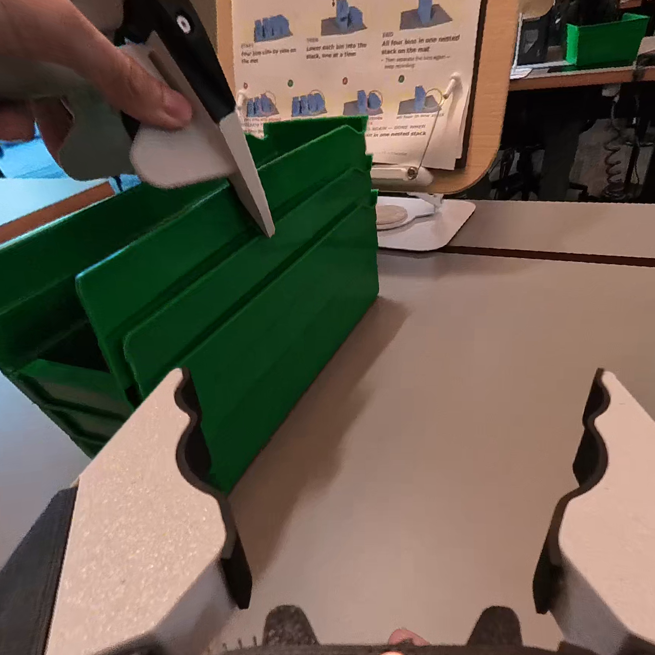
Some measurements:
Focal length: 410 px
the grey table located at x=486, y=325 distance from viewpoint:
37.3 centimeters
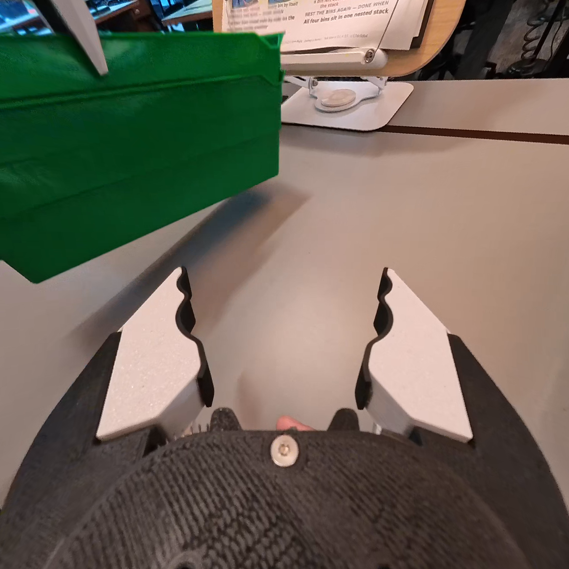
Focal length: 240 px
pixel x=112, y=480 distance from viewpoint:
4.9 centimeters
